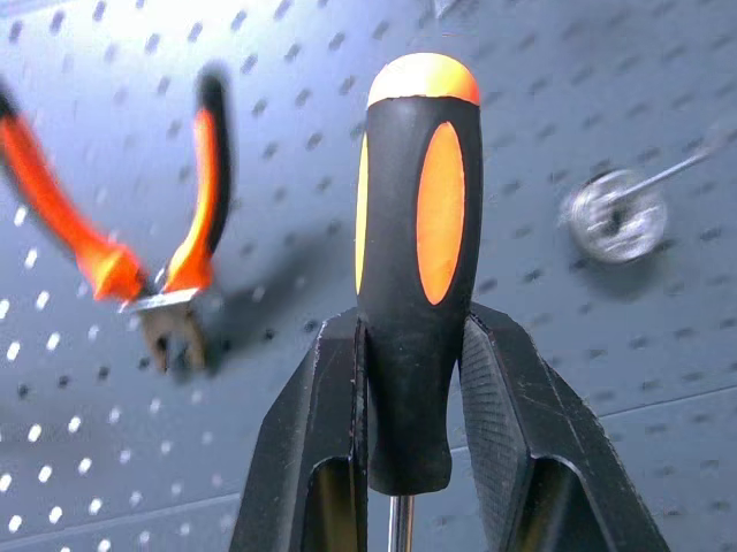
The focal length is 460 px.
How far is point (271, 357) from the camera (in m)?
0.240
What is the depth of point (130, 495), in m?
0.251
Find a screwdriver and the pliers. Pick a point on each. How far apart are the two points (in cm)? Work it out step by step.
Screwdriver: pixel (420, 181), depth ≈ 8.2 cm
Pliers: pixel (111, 267), depth ≈ 19.2 cm
Gap across the image ≈ 12.0 cm
Depth gap = 19.2 - 8.2 = 11.0 cm
Total distance = sqrt(gap across the image^2 + depth gap^2) = sqrt(12.0^2 + 11.0^2) = 16.3 cm
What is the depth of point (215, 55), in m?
0.239
